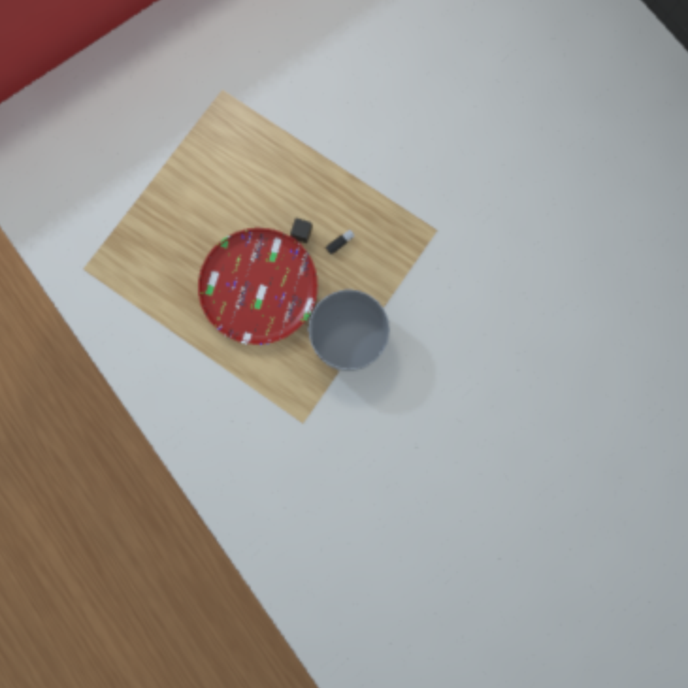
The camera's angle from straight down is 9 degrees.
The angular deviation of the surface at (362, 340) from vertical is 90 degrees.
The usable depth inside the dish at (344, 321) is 0.044 metres.
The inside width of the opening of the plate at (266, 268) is 0.178 metres.
